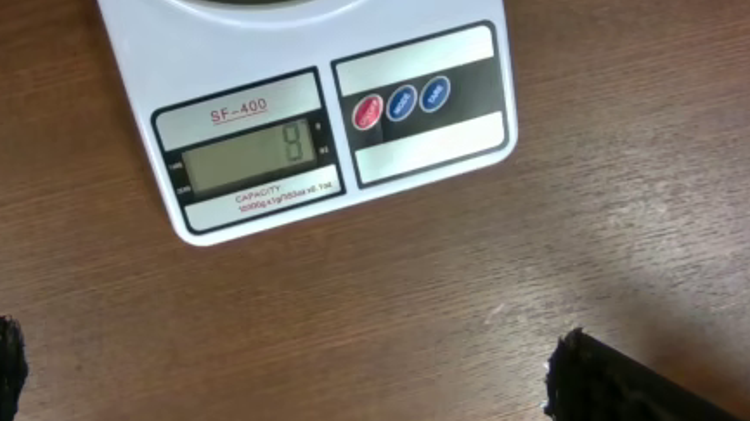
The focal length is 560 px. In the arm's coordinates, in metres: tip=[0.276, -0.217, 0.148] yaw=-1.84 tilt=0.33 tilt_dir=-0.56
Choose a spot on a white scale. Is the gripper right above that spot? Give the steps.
White scale: at (321, 108)
Where the gripper would land: (261, 194)
Error right in the image ≈ 0.023 m
Error up in the image ≈ 0.036 m
Image right, in the arm's axes = (cos(yaw), sin(yaw)) = (cos(-1.84), sin(-1.84)) = (-0.266, -0.964)
Image up, in the arm's axes = (-sin(yaw), cos(yaw)) = (0.964, -0.266)
Move = error right × image right + error up × image up = 0.023 × (-0.266, -0.964) + 0.036 × (0.964, -0.266) = (0.029, -0.032) m
New position = tip + move = (0.276, -0.217) + (0.029, -0.032) = (0.305, -0.249) m
Distance to move = √(0.029² + (-0.032)²) = 0.043 m
Lined up (within 0.02 m)? 0.043 ≥ 0.02, so no
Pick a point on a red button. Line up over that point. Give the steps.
Red button: at (371, 106)
Where the gripper would land: (261, 194)
Error right in the image ≈ 0.045 m
Error up in the image ≈ 0.037 m
Image right, in the arm's axes = (cos(yaw), sin(yaw)) = (cos(-1.84), sin(-1.84)) = (-0.266, -0.964)
Image up, in the arm's axes = (-sin(yaw), cos(yaw)) = (0.964, -0.266)
Move = error right × image right + error up × image up = 0.045 × (-0.266, -0.964) + 0.037 × (0.964, -0.266) = (0.024, -0.053) m
New position = tip + move = (0.276, -0.217) + (0.024, -0.053) = (0.300, -0.270) m
Distance to move = √(0.024² + (-0.053)²) = 0.058 m
Already lined up (within 0.02 m)? 0.058 ≥ 0.02, so no
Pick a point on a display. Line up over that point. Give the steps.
Display: at (274, 149)
Where the gripper would land: (261, 194)
Error right in the image ≈ 0.005 m
Error up in the image ≈ 0.019 m
Image right, in the arm's axes = (cos(yaw), sin(yaw)) = (cos(-1.84), sin(-1.84)) = (-0.266, -0.964)
Image up, in the arm's axes = (-sin(yaw), cos(yaw)) = (0.964, -0.266)
Move = error right × image right + error up × image up = 0.005 × (-0.266, -0.964) + 0.019 × (0.964, -0.266) = (0.017, -0.010) m
New position = tip + move = (0.276, -0.217) + (0.017, -0.010) = (0.293, -0.227) m
Distance to move = √(0.017² + (-0.010)²) = 0.01972 m
Already lined up (within 0.02 m)? 0.01972 < 0.02, so yes
